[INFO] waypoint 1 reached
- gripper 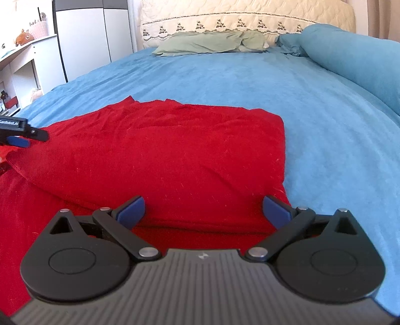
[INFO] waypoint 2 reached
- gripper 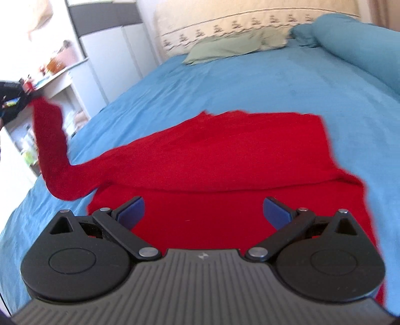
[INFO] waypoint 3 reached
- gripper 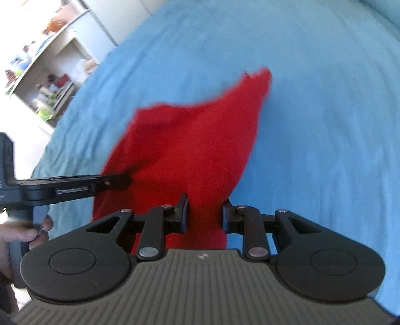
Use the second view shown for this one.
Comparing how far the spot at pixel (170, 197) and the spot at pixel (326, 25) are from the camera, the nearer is the spot at pixel (170, 197).
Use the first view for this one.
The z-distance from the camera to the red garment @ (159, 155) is 17.0 centimetres.
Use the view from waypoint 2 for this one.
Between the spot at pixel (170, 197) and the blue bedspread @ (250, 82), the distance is 44.8 centimetres.
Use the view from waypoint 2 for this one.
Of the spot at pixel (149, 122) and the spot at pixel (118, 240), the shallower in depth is the spot at pixel (118, 240).
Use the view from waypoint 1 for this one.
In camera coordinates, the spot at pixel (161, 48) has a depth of 89.4 centimetres.
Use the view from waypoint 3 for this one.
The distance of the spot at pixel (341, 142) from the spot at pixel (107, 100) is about 49.0 centimetres.
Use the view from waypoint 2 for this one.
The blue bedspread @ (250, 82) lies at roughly 54.0 centimetres from the camera.
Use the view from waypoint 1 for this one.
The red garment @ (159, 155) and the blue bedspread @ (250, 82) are 30.3 centimetres apart.
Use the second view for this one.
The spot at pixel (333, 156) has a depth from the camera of 23.3 centimetres.
